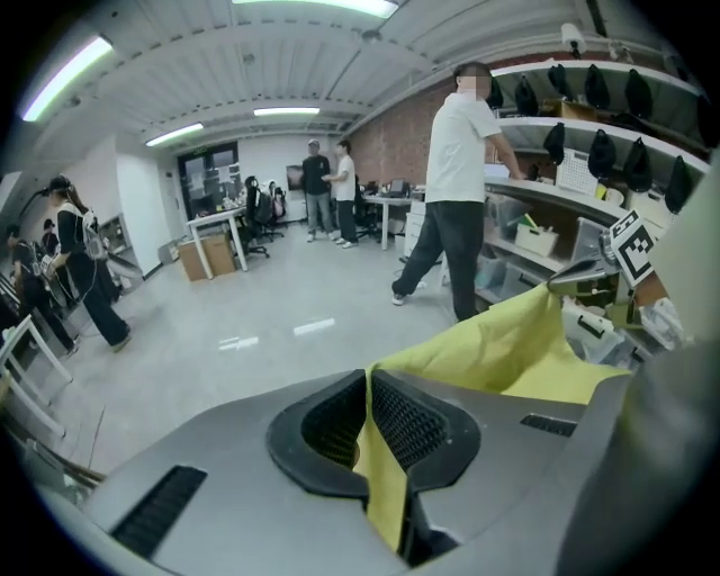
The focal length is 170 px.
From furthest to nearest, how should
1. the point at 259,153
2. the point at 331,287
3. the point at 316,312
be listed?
the point at 259,153 → the point at 331,287 → the point at 316,312

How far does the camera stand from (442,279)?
1.631 metres

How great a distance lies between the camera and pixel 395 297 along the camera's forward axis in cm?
136.3

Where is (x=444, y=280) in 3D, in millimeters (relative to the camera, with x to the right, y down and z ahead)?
(868, -74, 1739)

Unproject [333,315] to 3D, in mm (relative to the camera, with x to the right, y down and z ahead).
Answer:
(-236, 213, 1264)

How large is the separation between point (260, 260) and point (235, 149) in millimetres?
3974

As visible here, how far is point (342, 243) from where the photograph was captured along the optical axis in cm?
274.8

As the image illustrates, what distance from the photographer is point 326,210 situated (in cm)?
277.9

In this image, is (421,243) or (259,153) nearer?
(421,243)

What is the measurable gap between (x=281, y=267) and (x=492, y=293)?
7.394ft

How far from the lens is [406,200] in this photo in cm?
223.3

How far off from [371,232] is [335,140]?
3.440 m

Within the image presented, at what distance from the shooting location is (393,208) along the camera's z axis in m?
2.980

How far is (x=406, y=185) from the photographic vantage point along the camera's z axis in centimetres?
226.8

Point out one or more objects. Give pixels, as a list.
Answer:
- fabric (507, 349)

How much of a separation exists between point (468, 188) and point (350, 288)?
47.85 inches

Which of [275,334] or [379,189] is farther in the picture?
[379,189]

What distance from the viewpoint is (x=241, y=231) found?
6.685ft
